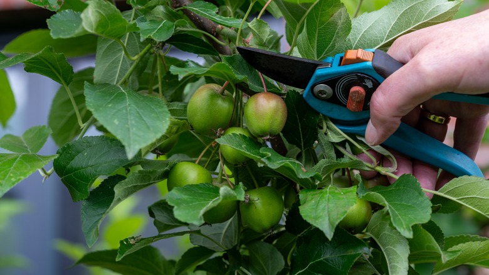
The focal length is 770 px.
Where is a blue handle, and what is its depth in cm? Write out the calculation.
Location: (424, 149)
Edges: (335, 123), (483, 174)
Apparent span = √((483 − 335)² + (174 − 123)²) = 157 px
Actual span ≈ 10.5 cm
Distance from the camera = focal length × actual span / apparent span = 770 × 10.5 / 157 = 51.5 cm
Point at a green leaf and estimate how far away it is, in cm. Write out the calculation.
Location: (271, 159)
Edges: (222, 136), (315, 181)
Apparent span = √((315 − 222)² + (181 − 136)²) = 103 px
Actual span ≈ 6.1 cm
Distance from the camera = focal length × actual span / apparent span = 770 × 6.1 / 103 = 45.6 cm
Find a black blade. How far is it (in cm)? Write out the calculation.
Location: (281, 66)
Edges: (237, 51), (313, 74)
Apparent span = √((313 − 237)² + (74 − 51)²) = 79 px
Actual span ≈ 5.0 cm
Distance from the camera = focal length × actual span / apparent span = 770 × 5.0 / 79 = 48.7 cm
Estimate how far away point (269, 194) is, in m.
0.480
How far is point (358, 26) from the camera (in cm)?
51.7
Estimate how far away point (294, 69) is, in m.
0.491
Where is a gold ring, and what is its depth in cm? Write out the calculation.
Location: (434, 117)
Edges: (421, 111), (449, 122)
Apparent span = √((449 − 421)² + (122 − 111)²) = 30 px
Actual span ≈ 2.1 cm
Distance from the camera = focal length × actual span / apparent span = 770 × 2.1 / 30 = 53.9 cm
